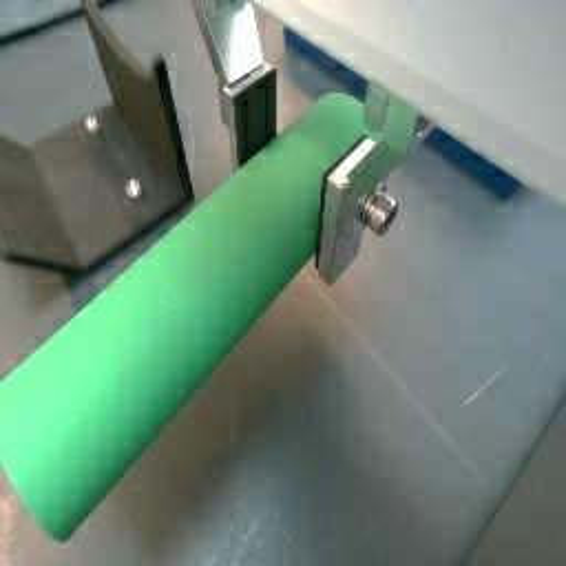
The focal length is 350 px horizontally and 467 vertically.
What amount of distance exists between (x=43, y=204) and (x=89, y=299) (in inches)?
2.57

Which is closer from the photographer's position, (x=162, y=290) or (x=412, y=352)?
(x=162, y=290)

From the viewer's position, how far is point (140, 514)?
148 mm

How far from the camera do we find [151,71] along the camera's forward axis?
0.606ft

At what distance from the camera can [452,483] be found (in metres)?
0.148

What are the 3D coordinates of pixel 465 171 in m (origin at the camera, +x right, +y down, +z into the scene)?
(0.133, -0.059, 0.241)

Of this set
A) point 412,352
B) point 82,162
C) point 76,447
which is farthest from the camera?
point 82,162

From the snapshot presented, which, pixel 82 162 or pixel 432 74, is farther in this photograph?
pixel 82 162

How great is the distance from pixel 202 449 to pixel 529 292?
0.188 meters

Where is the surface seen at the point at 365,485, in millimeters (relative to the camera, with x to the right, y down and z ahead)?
(39, 66, 150)

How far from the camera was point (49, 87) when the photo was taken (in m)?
0.315

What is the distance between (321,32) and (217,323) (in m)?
0.073

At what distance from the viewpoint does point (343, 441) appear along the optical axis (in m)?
0.159

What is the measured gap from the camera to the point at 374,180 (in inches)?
4.80

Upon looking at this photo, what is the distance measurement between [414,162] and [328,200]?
0.155 meters

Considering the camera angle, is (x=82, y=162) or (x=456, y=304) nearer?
(x=456, y=304)

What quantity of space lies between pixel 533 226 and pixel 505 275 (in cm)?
4.1

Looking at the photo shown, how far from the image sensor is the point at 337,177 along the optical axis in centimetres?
11.7

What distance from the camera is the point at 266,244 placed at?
0.417 feet

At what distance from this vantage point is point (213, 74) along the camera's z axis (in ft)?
1.033

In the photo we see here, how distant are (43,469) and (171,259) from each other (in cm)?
5.8

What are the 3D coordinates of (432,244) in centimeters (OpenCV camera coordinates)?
(9.6, -1.8, 21.1)

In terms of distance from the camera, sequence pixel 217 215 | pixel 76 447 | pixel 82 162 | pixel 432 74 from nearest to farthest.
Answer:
pixel 432 74 < pixel 76 447 < pixel 217 215 < pixel 82 162
